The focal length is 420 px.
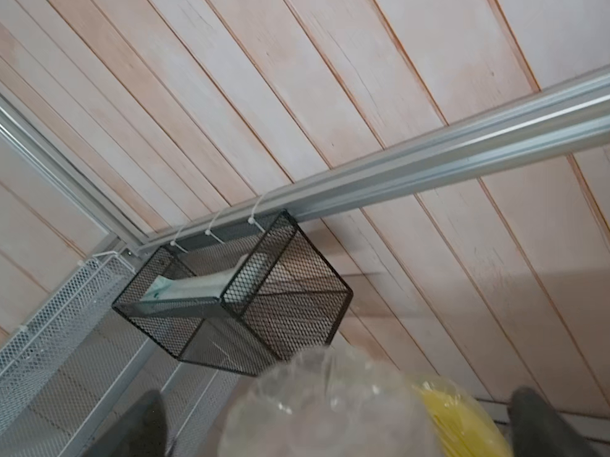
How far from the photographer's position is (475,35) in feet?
0.884

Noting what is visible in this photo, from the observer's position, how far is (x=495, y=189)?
1.156 ft

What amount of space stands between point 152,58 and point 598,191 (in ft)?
1.541

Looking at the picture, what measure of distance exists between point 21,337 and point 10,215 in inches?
6.96

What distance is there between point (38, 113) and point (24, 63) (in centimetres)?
10.7

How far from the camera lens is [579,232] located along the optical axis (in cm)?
33.4

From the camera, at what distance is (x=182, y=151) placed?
1.902 ft

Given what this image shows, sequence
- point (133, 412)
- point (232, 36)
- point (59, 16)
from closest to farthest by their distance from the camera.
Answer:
1. point (133, 412)
2. point (232, 36)
3. point (59, 16)

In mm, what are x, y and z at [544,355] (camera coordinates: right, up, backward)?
(278, -135, -473)

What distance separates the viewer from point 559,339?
1.446ft

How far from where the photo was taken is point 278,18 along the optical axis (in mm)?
360

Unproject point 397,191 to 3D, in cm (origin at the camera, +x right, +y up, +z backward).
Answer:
(8.6, 3.3, -37.2)

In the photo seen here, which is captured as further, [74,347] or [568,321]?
[74,347]

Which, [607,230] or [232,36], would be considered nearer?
[607,230]

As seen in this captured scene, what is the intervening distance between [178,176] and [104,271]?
0.752 ft

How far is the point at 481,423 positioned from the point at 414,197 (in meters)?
0.214

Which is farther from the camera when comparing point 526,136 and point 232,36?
point 232,36

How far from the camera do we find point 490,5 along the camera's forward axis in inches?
9.84

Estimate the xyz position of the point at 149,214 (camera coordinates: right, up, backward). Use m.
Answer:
(-0.275, 0.029, -0.773)

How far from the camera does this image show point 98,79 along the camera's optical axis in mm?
554

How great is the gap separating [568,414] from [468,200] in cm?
30.8

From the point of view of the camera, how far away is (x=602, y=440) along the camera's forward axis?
457mm

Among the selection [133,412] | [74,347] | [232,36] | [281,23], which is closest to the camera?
[133,412]
